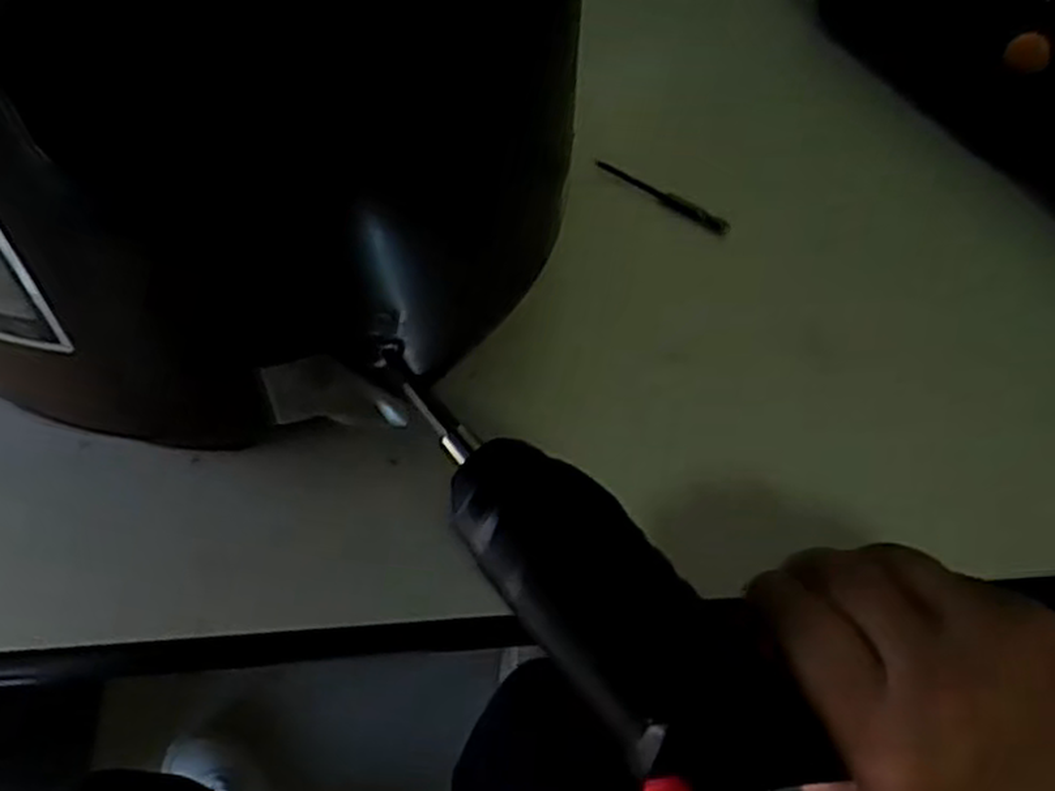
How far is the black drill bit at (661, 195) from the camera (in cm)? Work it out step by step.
Opposite edges: (595, 160), (727, 232)
Physical span ≈ 7.0 cm
Span in the image = √((727 − 595)² + (232 − 160)²) = 150 px
Focal length ≈ 900 px
Distance from the camera = focal length × physical span / span in the image = 900 × 7.0 / 150 = 42.0 cm
